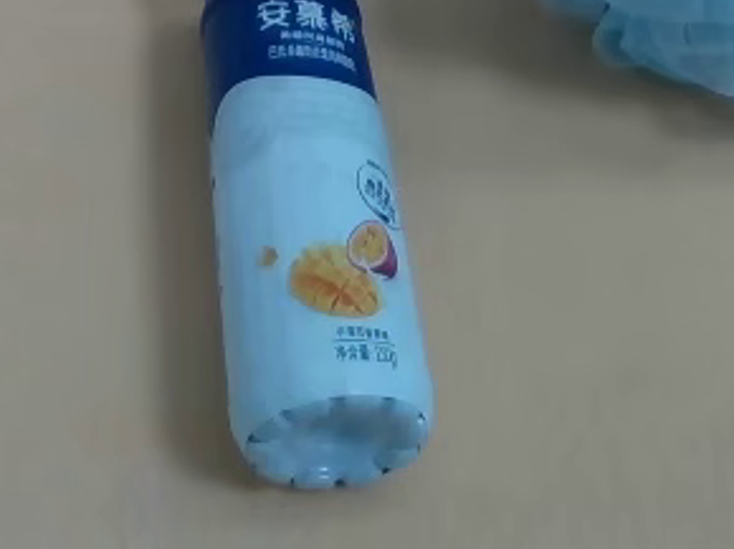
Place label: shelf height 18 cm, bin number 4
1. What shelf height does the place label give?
The label gives a shelf height of 18 cm.
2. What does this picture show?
A pale blue-white bottle with a dark blue top section and pictures of fruit lies on a plain beige surface, with part of a light blue crinkled item at the upper right.
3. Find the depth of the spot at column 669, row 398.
About 411 mm.
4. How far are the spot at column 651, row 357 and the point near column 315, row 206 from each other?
About 103 mm.
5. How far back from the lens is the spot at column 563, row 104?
About 472 mm.
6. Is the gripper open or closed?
The gripper can't be seen in this photo, so there's no way to tell.
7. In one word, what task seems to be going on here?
Grasping
